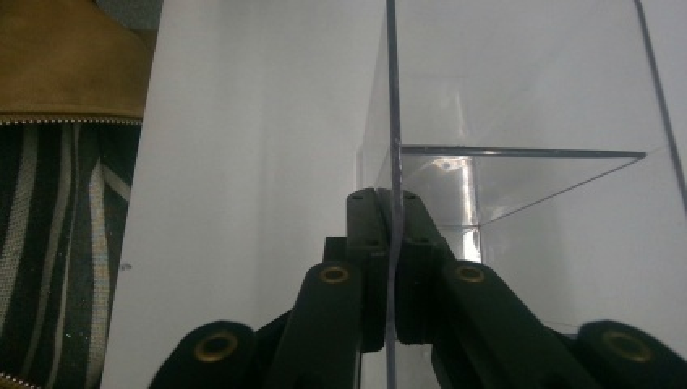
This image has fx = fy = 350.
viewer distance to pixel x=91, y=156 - 20.7 centimetres
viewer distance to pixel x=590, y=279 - 17.1 centimetres
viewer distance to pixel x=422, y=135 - 18.7 centimetres
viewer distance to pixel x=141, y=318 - 16.1 centimetres
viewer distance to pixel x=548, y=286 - 17.0 centimetres
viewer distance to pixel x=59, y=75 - 20.0 centimetres
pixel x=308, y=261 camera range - 16.8 centimetres
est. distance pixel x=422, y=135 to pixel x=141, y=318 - 16.3 centimetres
